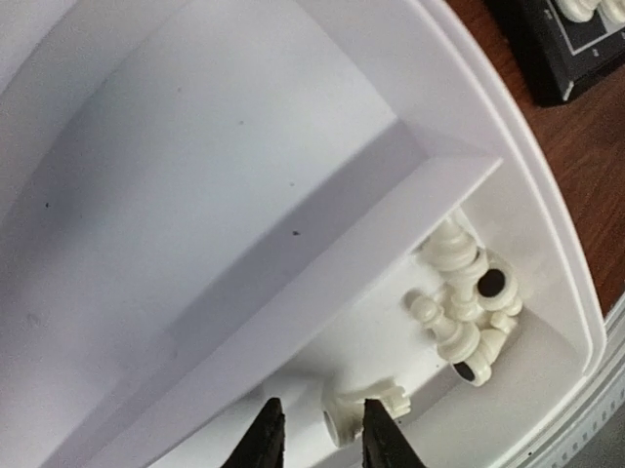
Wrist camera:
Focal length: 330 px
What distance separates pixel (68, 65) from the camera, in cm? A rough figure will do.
7
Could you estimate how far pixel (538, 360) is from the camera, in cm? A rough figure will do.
9
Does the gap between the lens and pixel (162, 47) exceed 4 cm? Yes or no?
yes
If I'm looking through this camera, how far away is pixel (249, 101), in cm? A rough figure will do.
8
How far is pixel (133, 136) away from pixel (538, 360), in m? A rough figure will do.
0.15
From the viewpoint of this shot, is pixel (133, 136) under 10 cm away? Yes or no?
yes
